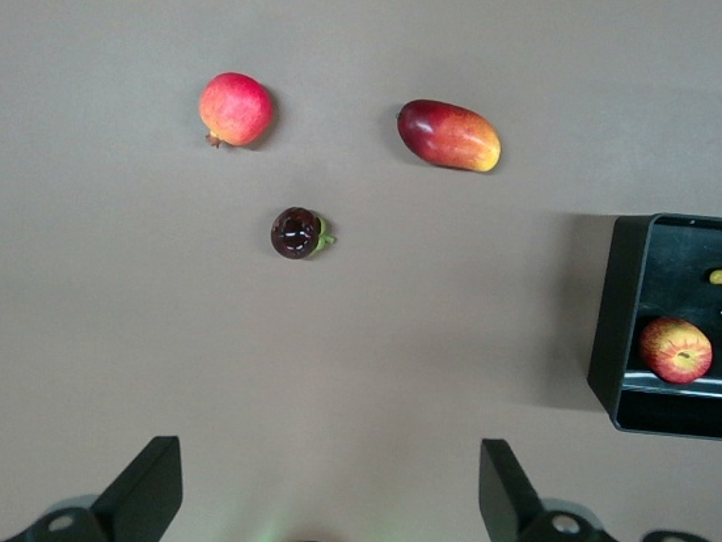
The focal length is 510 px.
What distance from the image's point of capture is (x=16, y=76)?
2.060 feet

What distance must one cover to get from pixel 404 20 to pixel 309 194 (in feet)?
0.759

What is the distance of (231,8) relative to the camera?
59.9 centimetres

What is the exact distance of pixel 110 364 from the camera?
2.253ft

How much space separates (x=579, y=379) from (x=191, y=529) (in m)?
0.581

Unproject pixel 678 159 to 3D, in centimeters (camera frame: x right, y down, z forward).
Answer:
(37.8, -13.4, 60.0)

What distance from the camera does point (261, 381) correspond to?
67.8cm

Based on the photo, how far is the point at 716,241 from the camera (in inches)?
24.14

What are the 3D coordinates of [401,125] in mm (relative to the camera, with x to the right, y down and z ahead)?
(46, -164, 572)

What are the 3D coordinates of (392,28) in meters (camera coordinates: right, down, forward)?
(0.037, -0.284, 0.591)

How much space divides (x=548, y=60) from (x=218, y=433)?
2.084 feet

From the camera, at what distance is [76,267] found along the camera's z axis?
66.6 centimetres

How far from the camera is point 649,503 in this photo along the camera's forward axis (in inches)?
26.75

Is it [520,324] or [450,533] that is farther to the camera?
[450,533]

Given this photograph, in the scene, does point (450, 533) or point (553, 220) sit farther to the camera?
point (450, 533)

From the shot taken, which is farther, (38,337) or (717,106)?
(38,337)

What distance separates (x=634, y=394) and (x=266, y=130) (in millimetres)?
569

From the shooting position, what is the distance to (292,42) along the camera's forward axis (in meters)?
0.601

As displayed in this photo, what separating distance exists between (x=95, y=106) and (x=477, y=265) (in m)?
0.516

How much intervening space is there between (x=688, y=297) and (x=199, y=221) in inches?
24.47

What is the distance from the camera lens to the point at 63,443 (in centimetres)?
71.2
